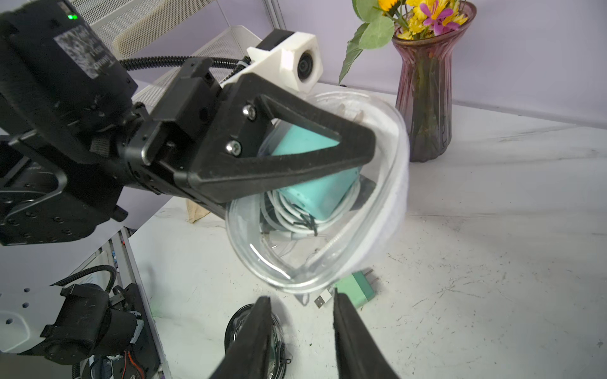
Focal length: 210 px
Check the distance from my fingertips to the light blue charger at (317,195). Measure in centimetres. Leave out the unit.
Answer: 4.7
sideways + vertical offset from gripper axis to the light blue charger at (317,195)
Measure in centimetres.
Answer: 0.8 to the right and 3.8 up
